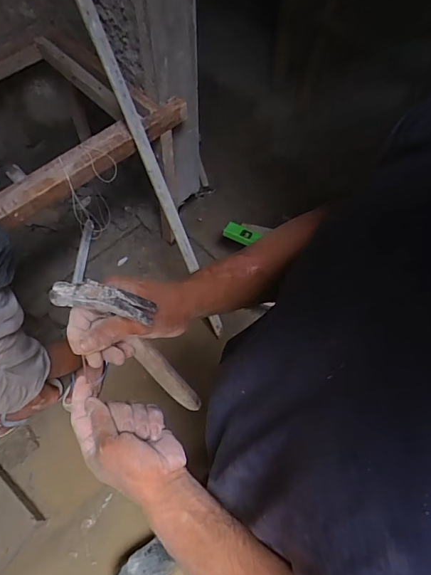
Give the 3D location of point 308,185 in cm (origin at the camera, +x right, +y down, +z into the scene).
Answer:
(41.5, -46.0, 182.2)

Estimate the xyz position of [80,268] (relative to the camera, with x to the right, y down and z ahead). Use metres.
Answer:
(-0.541, -0.075, 1.573)

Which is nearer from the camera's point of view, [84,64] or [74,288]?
[74,288]

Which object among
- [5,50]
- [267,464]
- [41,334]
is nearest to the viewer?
[267,464]

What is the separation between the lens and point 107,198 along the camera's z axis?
164.6cm

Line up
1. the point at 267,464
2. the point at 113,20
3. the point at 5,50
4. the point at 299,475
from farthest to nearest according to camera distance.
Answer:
the point at 5,50
the point at 113,20
the point at 267,464
the point at 299,475

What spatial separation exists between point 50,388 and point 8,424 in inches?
6.72

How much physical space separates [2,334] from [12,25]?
1129 mm

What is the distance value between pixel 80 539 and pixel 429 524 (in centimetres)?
135.9

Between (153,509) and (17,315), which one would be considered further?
(17,315)

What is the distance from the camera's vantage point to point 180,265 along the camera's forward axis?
164.8 centimetres

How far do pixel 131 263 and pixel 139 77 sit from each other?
738 millimetres

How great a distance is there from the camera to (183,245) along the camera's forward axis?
1.319m

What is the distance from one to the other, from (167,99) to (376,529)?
1.164 m

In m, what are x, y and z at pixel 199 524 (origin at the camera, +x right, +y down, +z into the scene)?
(-0.016, 0.226, 0.382)

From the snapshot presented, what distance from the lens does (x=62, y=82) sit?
151.7 cm

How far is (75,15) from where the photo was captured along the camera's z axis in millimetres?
1249

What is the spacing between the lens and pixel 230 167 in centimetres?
179.4

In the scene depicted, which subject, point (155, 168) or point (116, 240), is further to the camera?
point (116, 240)

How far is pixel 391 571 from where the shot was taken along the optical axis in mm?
187

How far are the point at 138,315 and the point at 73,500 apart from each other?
1.198m

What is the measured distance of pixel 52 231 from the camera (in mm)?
1620

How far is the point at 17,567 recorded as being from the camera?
1150 millimetres
